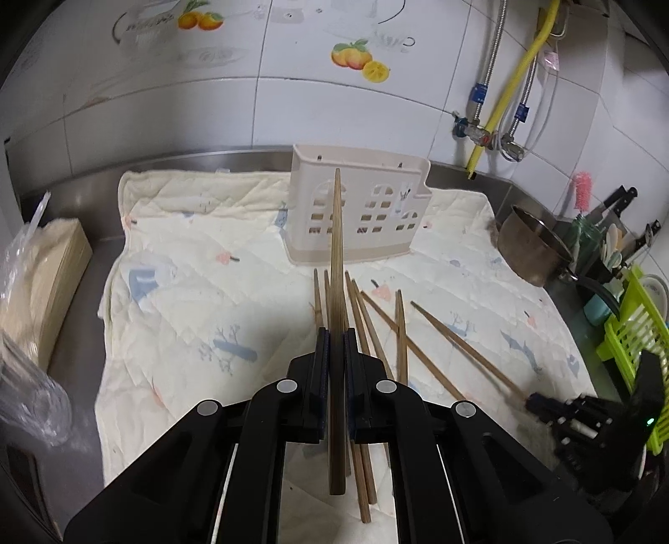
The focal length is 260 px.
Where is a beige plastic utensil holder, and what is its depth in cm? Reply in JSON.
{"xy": [359, 209], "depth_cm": 29.6}
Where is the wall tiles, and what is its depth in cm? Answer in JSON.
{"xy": [167, 104], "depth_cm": 24.3}
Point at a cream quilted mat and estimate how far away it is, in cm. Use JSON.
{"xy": [175, 268], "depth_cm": 27.7}
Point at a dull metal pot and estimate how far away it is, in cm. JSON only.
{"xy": [531, 247], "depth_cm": 37.6}
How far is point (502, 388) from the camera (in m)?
0.238
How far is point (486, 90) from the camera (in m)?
0.326
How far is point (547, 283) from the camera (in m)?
0.409
